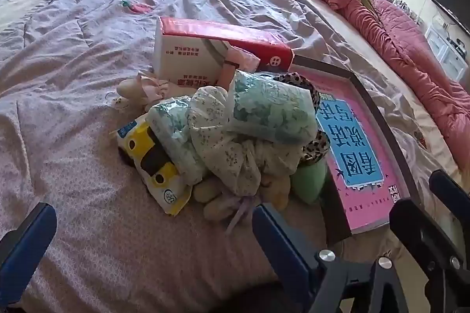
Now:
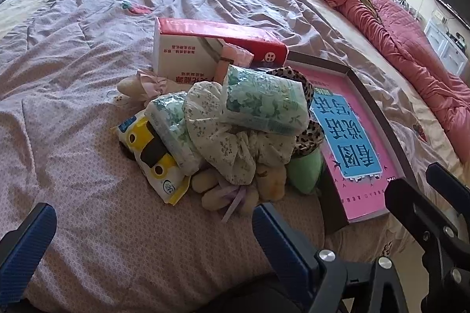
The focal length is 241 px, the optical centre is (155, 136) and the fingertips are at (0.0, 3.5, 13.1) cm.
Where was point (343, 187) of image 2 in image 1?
[346, 196]
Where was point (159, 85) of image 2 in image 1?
[161, 88]
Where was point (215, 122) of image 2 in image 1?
[220, 131]
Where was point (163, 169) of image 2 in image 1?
[164, 178]
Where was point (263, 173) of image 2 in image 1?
[268, 183]
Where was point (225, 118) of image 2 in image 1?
[231, 127]
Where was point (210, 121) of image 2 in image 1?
[215, 129]
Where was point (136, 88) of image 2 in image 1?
[136, 90]
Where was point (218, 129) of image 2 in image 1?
[223, 138]
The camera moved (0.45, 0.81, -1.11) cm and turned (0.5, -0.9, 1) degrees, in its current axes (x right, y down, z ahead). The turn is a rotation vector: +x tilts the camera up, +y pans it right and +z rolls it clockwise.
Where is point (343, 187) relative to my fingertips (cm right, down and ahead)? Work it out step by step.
Same point in image 1: (346, 196)
Lens distortion: too large to triangulate
Estimated depth ≈ 22.7 cm
Right of the camera ≈ 23.3 cm
Down from the camera ≈ 6.4 cm
From the fingertips = (right, down, depth) − fingertips = (23.3, 6.4, 22.7) − (0.0, 3.5, 13.1) = (23.3, 2.9, 9.6) cm
Would the fingertips close on that exact spot? no
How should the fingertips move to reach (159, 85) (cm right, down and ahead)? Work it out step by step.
Same point in image 1: (161, 88)
Lens distortion: small
Corrected for the turn = (161, 88) rotated by (-0.5, 0.9, -1) degrees = (164, 90)
Shift in x = 164 − 159 = 5 px, too small to triangulate
Estimated depth ≈ 26.2 cm
Right of the camera = (x − centre x) × depth / focal length = (159 − 155) × 26.2 / 241 = 0.4 cm
Down from the camera = (y − centre y) × depth / focal length = (85 − 136) × 26.2 / 241 = -5.5 cm
From the fingertips = (right, down, depth) − fingertips = (0.4, -5.5, 26.2) − (0.0, 3.5, 13.1) = (0.4, -9.0, 13.1) cm
Would the fingertips close on that exact spot? no
